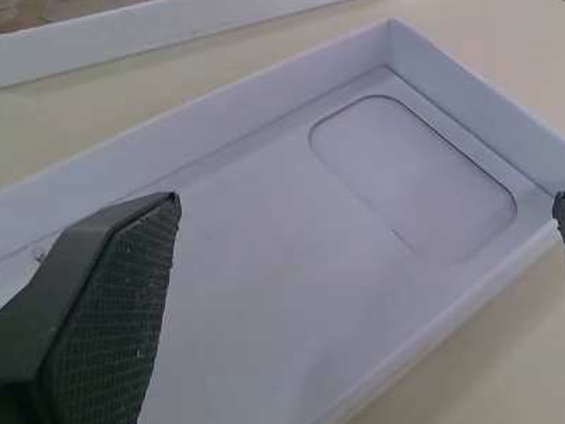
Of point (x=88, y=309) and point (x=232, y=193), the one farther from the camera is point (x=232, y=193).
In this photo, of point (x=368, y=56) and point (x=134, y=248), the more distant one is point (x=368, y=56).
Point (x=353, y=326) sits 15.3 centimeters from the camera.
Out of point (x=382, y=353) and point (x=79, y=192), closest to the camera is point (x=382, y=353).
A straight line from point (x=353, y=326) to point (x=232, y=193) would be 6.0 centimeters long.
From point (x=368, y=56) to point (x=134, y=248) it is 16.5 centimeters.
